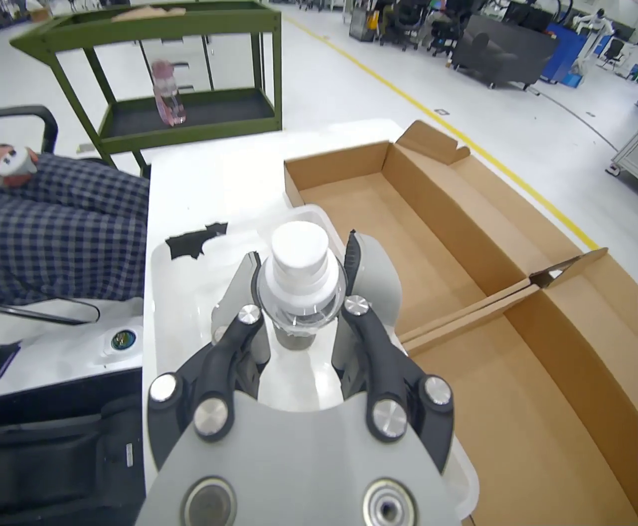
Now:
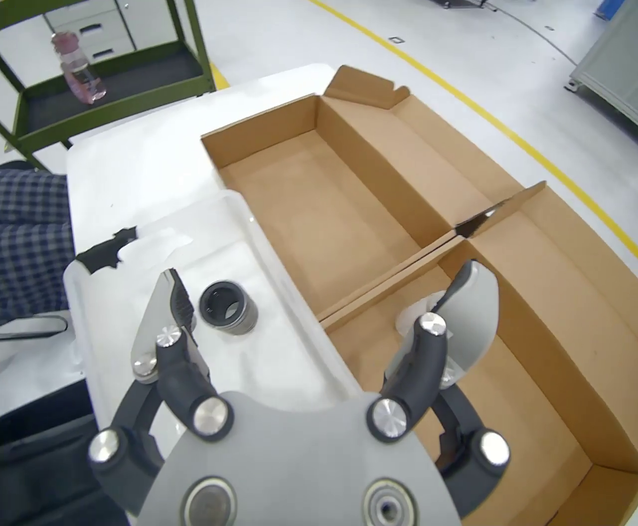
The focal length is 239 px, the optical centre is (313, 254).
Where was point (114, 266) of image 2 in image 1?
[195, 256]
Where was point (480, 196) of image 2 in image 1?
[541, 255]
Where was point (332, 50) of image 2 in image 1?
[384, 113]
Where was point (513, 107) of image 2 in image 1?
[554, 183]
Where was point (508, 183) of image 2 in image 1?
[567, 246]
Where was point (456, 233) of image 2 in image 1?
[531, 282]
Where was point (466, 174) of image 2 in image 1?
[526, 232]
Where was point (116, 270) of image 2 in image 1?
[195, 261]
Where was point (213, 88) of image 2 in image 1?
[280, 129]
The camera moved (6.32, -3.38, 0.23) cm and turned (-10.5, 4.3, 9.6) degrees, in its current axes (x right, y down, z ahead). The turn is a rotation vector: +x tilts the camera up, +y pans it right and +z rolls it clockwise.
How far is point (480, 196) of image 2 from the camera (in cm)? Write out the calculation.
Same point in image 1: (541, 255)
Lens distortion: too large to triangulate
Depth: about 40.2 cm
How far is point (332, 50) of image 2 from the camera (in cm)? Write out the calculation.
Same point in image 1: (384, 113)
Lens distortion: too large to triangulate
Depth: about 168.7 cm
